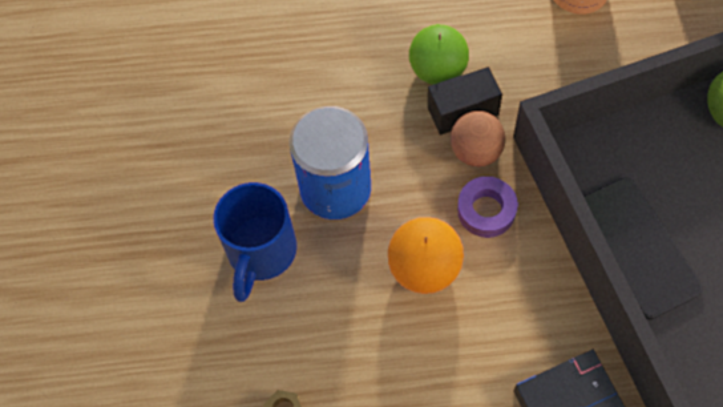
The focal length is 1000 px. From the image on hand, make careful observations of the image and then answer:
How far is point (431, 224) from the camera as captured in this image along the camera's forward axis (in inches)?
37.23

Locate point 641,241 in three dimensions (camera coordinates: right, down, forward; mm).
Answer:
(281, 38, 984)

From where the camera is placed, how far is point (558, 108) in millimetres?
997

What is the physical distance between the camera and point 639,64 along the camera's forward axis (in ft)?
3.269

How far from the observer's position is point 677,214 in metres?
1.004

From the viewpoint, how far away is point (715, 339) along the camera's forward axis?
0.947m

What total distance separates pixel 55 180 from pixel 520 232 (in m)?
0.482

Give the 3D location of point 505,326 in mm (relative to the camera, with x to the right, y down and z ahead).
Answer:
(141, 120, 966)

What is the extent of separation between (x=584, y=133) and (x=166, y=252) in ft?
1.475

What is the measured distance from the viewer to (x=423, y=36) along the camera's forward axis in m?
1.043

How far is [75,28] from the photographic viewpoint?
1131 mm

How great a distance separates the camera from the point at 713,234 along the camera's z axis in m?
0.993

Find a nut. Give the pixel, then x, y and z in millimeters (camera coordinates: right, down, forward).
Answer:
(278,399), at (-76, 181, 932)
